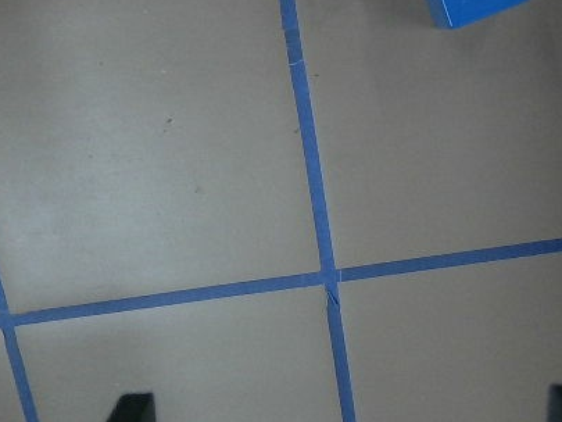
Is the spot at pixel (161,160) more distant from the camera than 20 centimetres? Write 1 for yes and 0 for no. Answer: 1
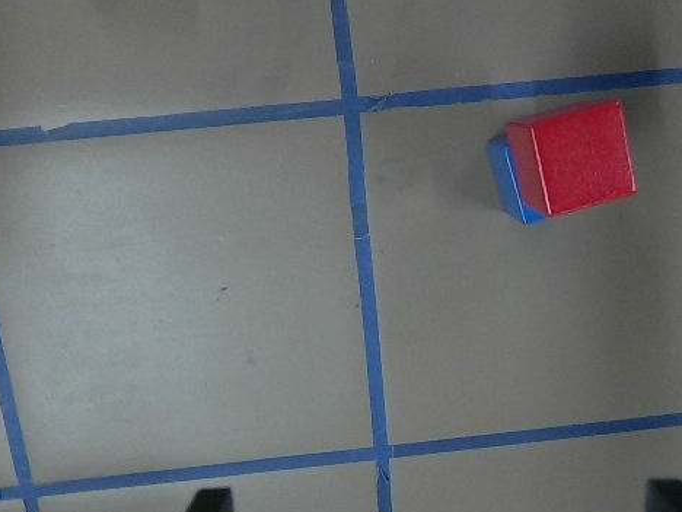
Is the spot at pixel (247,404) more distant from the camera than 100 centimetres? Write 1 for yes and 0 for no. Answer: 0
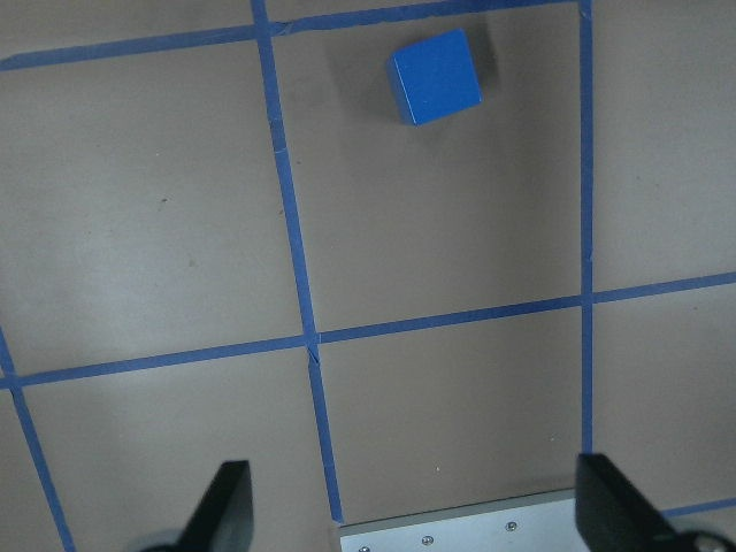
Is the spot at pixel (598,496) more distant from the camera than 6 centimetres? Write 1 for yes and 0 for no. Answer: 1
